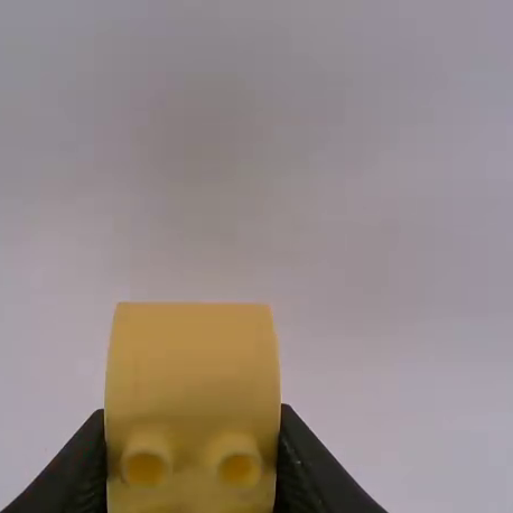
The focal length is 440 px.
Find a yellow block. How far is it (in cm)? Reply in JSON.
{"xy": [192, 406], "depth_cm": 7.7}
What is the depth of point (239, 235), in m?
0.16
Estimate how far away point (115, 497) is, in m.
0.08
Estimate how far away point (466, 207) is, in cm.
15.7
